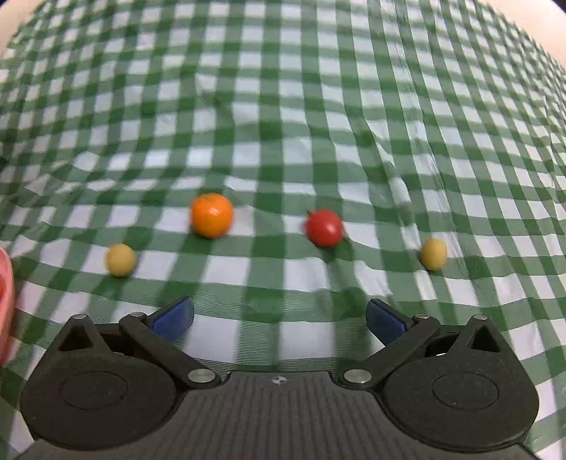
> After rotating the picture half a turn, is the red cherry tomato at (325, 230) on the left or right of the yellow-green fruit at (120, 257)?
left
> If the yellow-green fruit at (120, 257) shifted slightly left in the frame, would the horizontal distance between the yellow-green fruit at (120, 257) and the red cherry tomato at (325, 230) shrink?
no
